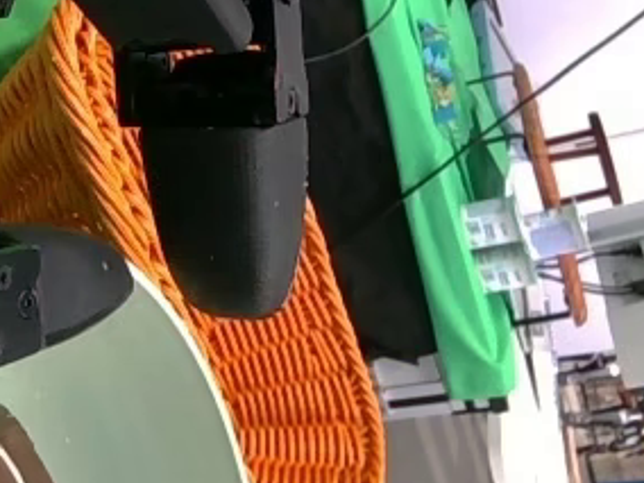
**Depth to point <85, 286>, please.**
126 millimetres

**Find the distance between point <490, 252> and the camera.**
1049 millimetres

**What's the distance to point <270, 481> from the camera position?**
458 millimetres

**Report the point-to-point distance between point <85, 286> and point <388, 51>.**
824 millimetres

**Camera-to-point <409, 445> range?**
3246 millimetres

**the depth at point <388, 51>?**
918 millimetres

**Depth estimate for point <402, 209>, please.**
984 millimetres

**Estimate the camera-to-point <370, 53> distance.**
915 millimetres

